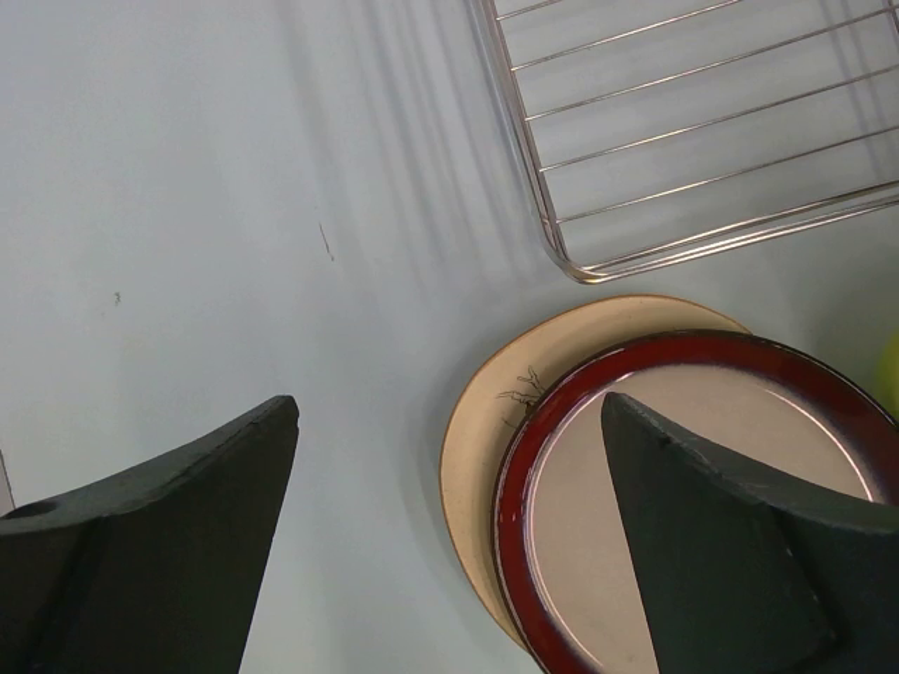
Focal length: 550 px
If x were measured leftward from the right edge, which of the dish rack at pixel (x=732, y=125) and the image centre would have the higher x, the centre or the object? the centre
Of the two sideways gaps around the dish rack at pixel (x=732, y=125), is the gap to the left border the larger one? yes
